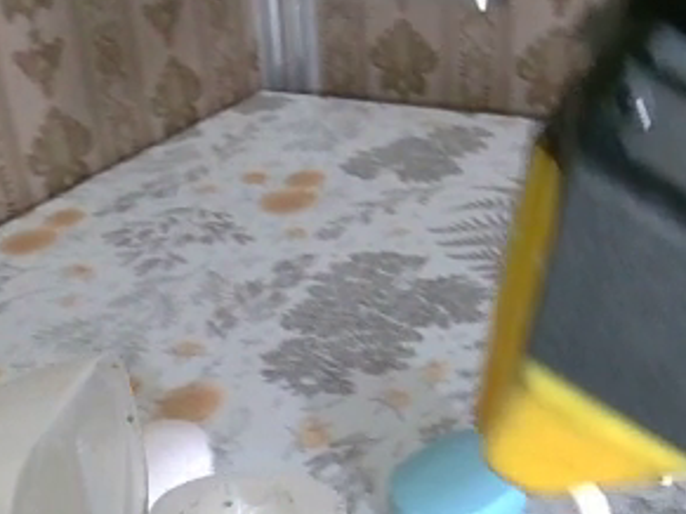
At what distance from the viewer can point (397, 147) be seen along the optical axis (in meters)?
0.73

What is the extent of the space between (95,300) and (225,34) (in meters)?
0.40

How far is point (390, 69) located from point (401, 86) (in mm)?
19

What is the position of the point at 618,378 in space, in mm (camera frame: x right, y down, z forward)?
(45, 21, 158)

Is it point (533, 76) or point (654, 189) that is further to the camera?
point (533, 76)

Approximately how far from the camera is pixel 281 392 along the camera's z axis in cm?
44.0

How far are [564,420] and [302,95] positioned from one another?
73.6 cm

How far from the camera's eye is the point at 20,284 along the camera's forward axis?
559mm

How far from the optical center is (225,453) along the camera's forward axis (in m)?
0.40

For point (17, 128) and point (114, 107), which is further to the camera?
point (114, 107)

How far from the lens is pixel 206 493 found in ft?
0.27

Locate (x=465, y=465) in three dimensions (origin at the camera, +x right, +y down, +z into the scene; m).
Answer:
(0.045, 0.078, 0.346)

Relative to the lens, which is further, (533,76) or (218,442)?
(533,76)

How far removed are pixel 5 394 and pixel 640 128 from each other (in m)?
0.11

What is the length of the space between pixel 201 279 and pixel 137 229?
0.10 meters

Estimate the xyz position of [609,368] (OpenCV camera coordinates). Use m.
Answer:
(0.044, 0.019, 0.158)

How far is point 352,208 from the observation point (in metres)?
0.63

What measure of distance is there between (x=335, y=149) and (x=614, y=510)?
17.03 inches

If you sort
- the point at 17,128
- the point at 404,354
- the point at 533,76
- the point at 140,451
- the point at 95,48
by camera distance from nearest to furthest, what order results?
the point at 140,451 → the point at 404,354 → the point at 17,128 → the point at 95,48 → the point at 533,76

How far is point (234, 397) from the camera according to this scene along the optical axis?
1.437 ft

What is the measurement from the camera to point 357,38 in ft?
2.92

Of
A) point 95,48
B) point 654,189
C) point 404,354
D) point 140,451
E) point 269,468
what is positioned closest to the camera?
point 140,451

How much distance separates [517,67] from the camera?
81.7cm
